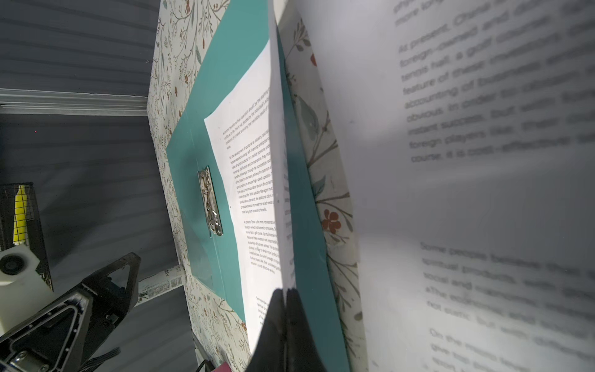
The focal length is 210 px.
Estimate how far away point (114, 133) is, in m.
0.683
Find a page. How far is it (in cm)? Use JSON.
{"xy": [459, 93], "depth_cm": 7.8}
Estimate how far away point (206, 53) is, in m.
0.248
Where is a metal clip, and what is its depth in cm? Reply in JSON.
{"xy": [209, 202], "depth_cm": 32.2}
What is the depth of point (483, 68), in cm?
7.2
